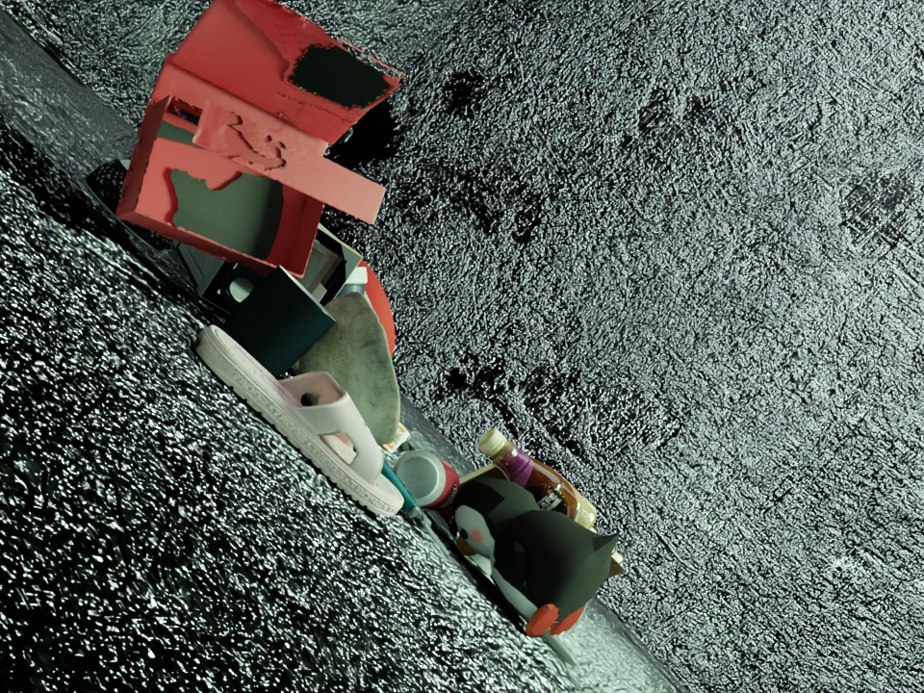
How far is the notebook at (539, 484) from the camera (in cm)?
119.9
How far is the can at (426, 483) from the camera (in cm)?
105.1
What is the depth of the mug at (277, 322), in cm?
93.1
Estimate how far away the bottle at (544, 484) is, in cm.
109.5
